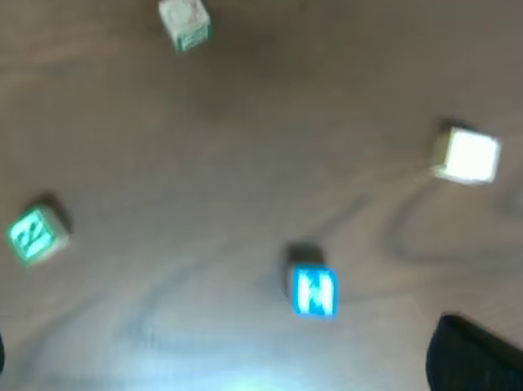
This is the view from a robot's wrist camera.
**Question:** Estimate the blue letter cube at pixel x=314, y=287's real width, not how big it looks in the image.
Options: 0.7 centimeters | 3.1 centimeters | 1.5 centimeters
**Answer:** 3.1 centimeters

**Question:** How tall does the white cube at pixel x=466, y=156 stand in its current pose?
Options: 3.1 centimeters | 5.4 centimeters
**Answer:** 3.1 centimeters

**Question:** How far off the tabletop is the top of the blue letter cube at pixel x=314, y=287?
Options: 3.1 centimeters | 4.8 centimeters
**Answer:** 3.1 centimeters

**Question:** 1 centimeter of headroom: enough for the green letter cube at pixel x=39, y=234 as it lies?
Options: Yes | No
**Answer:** No

